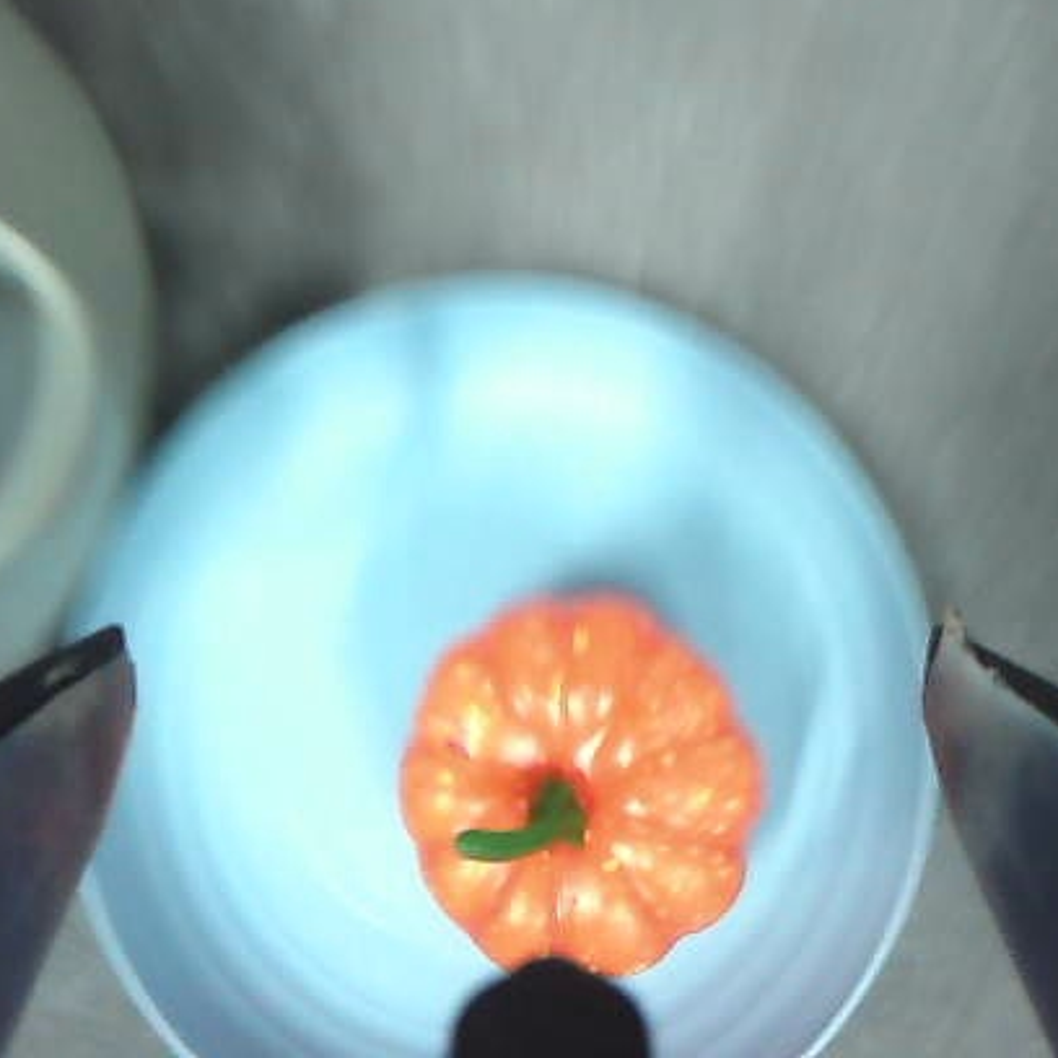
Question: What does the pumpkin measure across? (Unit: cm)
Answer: around 7.1 centimeters

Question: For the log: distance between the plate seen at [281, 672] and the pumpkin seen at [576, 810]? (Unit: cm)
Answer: around 10.1 centimeters

